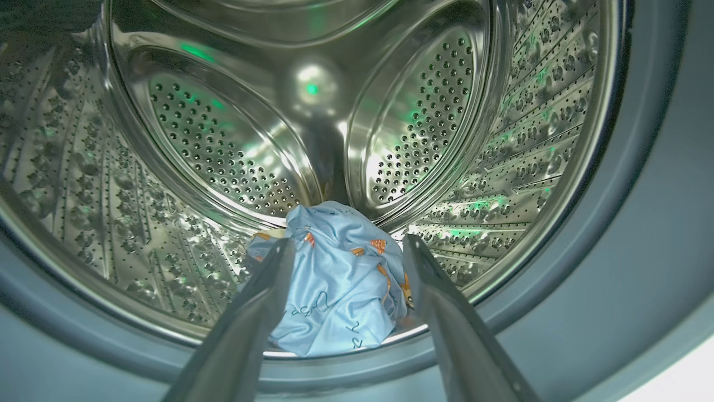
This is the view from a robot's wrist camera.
In the real scene, the point at (310, 341) and the point at (355, 379) are separated by 4.1 cm, point to point.
The camera sees the point at (294, 354) at a depth of 20.0 cm.
Measured point to point, the point at (358, 354) and the point at (394, 369) are 2.8 cm apart.
The camera is separated from the point at (355, 379) by 19.2 cm.
